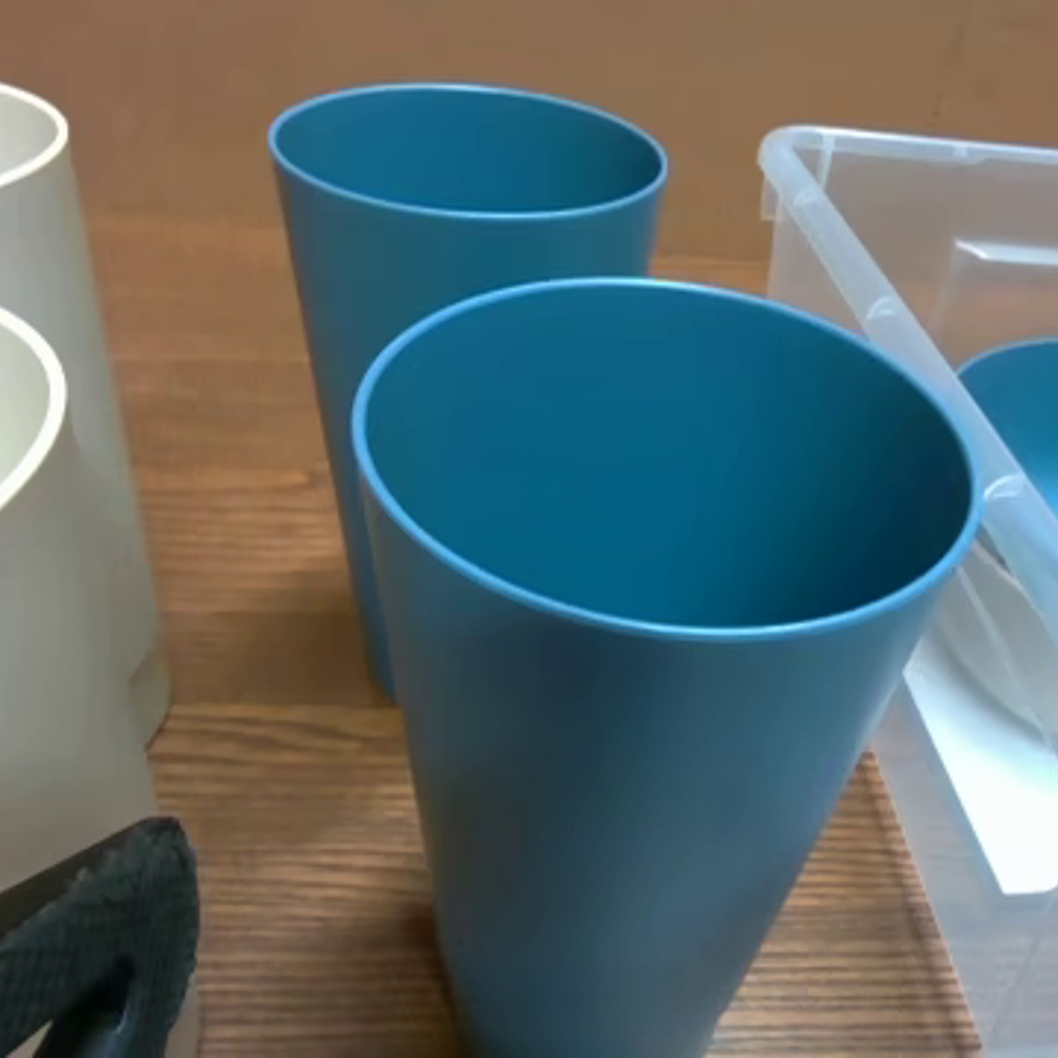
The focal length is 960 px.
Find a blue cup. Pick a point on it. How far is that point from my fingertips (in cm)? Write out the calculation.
Where the fingertips would meet: pixel (661, 869), depth ≈ 9.5 cm
Blue cup: pixel (668, 592), depth ≈ 21.2 cm
Ahead = object depth − fingertip depth = 21.2 − 9.5 = 11.7 cm
Right of the fingertips ≈ 0.0 cm
Down from the fingertips ≈ -2.0 cm
Total distance = √(ahead² + right² + down²) = √(11.7² + 0.0² + (-2.0)²) = 11.9 cm
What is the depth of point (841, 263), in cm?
28.3
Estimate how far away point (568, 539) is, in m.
0.201
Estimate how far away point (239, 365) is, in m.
0.439
